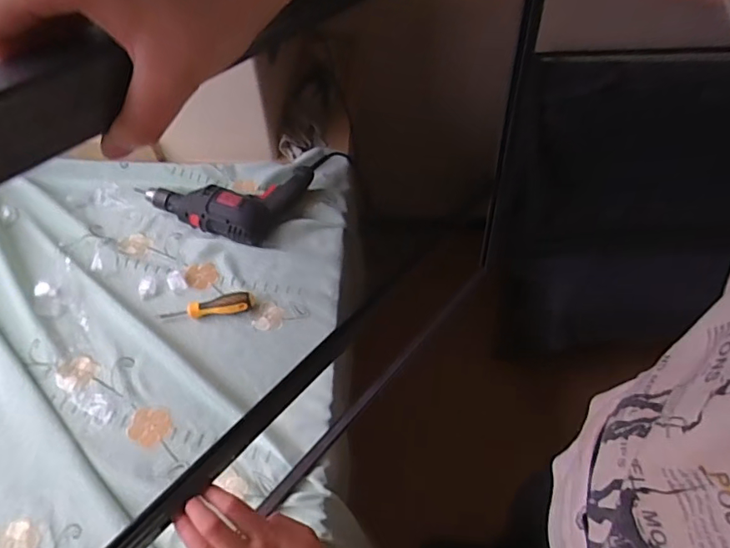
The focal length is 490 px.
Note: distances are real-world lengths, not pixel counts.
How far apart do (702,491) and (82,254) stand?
3.053 feet

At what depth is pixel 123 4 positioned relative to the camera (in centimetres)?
19.0

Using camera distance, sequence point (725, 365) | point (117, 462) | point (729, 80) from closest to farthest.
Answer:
point (725, 365) < point (117, 462) < point (729, 80)

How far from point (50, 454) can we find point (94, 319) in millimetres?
221

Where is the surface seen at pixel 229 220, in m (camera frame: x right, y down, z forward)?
(-0.241, -0.095, 0.868)

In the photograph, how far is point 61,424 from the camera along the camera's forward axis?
704 millimetres

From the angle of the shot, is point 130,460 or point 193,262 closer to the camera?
point 130,460

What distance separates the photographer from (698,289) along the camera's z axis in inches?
59.07

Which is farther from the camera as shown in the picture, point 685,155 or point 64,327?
point 685,155

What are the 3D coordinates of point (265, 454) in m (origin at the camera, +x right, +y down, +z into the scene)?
(-0.136, 0.247, 0.676)

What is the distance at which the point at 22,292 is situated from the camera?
32.26 inches

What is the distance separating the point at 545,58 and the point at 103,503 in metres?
1.510

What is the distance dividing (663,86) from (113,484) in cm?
161.9

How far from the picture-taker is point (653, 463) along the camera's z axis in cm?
34.3

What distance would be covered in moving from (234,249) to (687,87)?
134.2cm

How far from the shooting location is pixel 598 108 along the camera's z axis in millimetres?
1406

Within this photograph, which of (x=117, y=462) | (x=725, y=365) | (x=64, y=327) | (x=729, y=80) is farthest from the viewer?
(x=729, y=80)

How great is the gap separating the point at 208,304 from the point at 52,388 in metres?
0.255

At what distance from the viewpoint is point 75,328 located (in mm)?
802

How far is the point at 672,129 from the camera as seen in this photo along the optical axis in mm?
1431

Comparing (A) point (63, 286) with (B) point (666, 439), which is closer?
(B) point (666, 439)

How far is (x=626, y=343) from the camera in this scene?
1.544 m

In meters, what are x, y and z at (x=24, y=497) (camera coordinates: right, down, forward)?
(-0.445, 0.292, 0.646)
